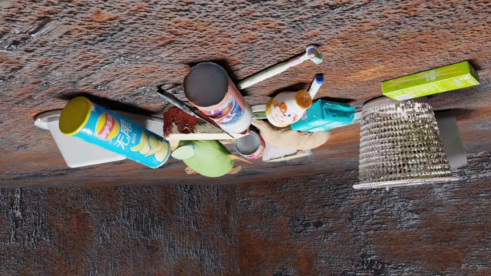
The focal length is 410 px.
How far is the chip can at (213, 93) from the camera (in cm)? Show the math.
Opposite edges: (188, 72), (250, 124)
Actual size parallel to the image plane ≈ 13.6 cm
Size in the image = √((250 − 188)² + (124 − 72)²) = 81 px
Depth = focal length × actual size ÷ size in the image = 410 × 13.6 ÷ 81 = 68.8 cm
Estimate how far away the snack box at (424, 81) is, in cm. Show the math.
Opposite edges: (382, 92), (477, 71)
Actual size parallel to the image plane ≈ 17.9 cm
Size in the image = √((477 − 382)² + (92 − 71)²) = 97 px
Depth = focal length × actual size ÷ size in the image = 410 × 17.9 ÷ 97 = 75.7 cm
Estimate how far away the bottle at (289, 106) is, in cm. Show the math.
Opposite edges: (266, 103), (312, 103)
Actual size parallel to the image plane ≈ 8.6 cm
Size in the image = 312 − 266 = 46 px
Depth = focal length × actual size ÷ size in the image = 410 × 8.6 ÷ 46 = 76.7 cm
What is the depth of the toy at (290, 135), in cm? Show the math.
Opposite edges: (251, 123), (330, 136)
Actual size parallel to the image plane ≈ 20.0 cm
Size in the image = √((330 − 251)² + (136 − 123)²) = 80 px
Depth = focal length × actual size ÷ size in the image = 410 × 20.0 ÷ 80 = 102.5 cm
